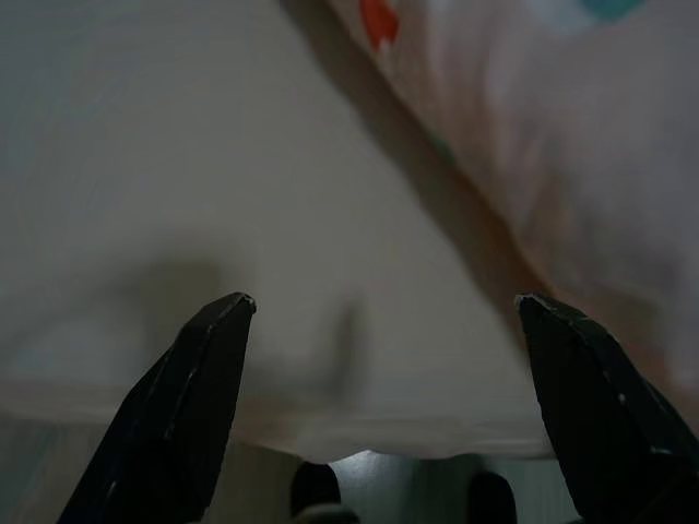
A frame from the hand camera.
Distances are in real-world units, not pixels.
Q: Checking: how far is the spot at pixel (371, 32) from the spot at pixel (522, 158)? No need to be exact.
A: 130 mm.
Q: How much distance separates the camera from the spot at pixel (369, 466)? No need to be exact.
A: 718 mm.
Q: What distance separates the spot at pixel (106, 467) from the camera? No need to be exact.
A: 64 mm.
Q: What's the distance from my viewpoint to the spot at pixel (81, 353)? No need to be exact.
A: 232 mm.
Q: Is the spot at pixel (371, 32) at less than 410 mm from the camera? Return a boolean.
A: True
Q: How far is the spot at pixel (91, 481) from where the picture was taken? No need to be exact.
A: 63 mm.
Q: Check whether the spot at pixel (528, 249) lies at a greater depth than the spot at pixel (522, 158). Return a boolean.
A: True
